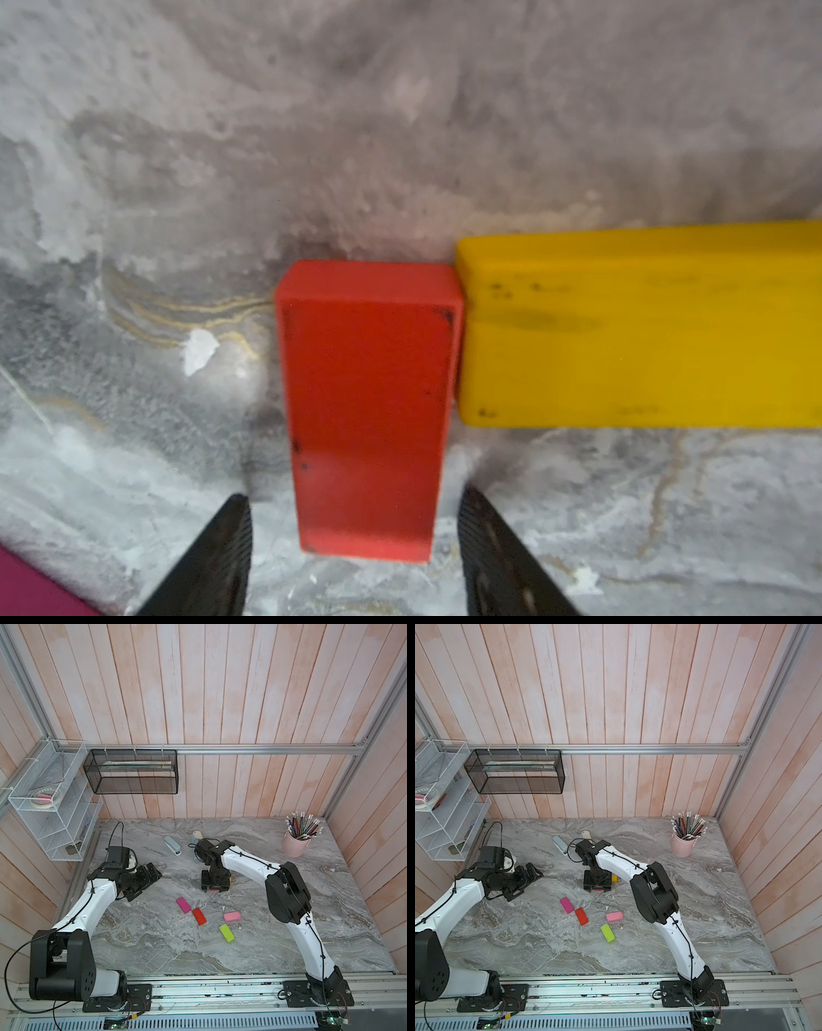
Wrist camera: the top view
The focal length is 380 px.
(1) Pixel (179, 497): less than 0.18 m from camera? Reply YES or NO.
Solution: YES
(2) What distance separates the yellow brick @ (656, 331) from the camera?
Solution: about 0.061 m
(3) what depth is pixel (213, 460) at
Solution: about 0.089 m
